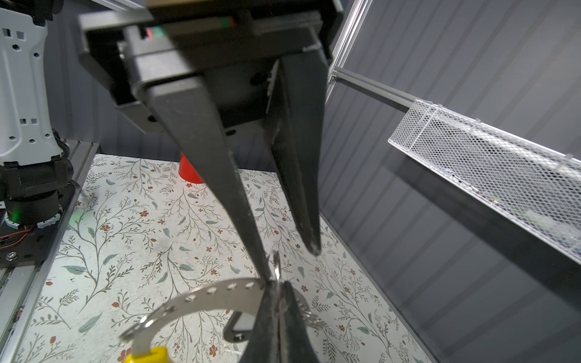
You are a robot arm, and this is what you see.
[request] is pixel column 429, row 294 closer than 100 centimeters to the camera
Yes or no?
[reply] yes
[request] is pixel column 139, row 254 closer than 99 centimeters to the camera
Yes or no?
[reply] yes
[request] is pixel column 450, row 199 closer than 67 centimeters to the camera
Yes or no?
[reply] yes
